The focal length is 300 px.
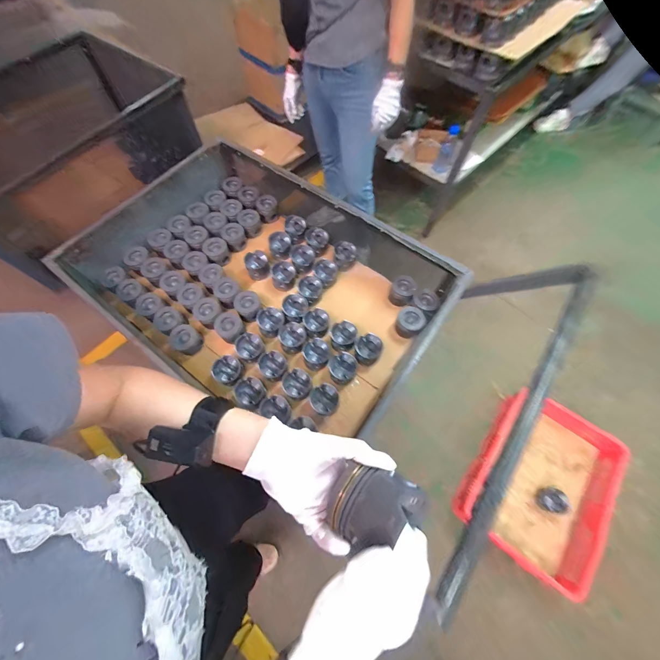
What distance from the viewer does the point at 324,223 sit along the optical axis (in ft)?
6.01

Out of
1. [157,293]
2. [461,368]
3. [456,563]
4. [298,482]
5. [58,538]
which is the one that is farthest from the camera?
[461,368]

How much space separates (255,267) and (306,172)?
1.06m

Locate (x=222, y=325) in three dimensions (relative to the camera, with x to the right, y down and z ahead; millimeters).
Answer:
(-355, -17, 991)

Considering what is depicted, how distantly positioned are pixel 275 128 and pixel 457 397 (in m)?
1.95

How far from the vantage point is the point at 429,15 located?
1.09 meters

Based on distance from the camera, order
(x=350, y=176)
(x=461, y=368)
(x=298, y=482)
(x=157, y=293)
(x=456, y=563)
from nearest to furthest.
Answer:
(x=298, y=482), (x=456, y=563), (x=157, y=293), (x=461, y=368), (x=350, y=176)

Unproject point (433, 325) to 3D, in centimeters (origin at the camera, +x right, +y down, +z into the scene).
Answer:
(28.1, -1.3, 84.3)

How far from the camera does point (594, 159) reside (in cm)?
198.8

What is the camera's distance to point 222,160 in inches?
46.87

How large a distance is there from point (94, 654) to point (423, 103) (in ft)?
6.34

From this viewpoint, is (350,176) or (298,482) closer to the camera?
(298,482)

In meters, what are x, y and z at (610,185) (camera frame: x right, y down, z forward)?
(1.787, -0.923, 1.966)

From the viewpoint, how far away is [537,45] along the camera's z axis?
3.493ft

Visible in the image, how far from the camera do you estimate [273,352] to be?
0.96 m

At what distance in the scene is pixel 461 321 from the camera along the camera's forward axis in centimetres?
115.3

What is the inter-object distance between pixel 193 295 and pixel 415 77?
1365 millimetres

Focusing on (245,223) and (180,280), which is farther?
(245,223)

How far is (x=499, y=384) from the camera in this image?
1.10 meters

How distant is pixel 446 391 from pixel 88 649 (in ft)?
3.72

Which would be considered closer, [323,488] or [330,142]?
[323,488]

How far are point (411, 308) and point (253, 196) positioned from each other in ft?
2.68

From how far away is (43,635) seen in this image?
0.17 m
